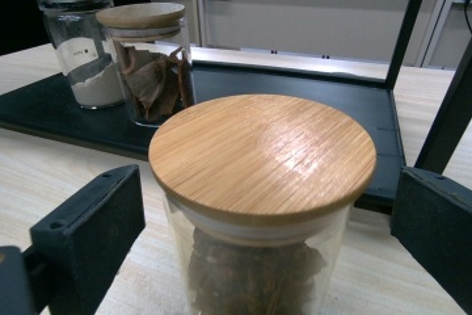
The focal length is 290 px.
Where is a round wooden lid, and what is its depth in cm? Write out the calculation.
Pixel: (261, 159)
Opposite edges: (150, 160), (375, 160)
Apparent span = 375 - 150 = 225 px
True span: about 6.2 cm
Depth = focal length * true span / apparent span = 290 * 6.2 / 225 = 8.0 cm
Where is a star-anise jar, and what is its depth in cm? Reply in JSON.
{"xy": [144, 26], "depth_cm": 20.0}
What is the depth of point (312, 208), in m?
0.06
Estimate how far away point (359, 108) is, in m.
0.27
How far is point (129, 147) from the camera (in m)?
0.22
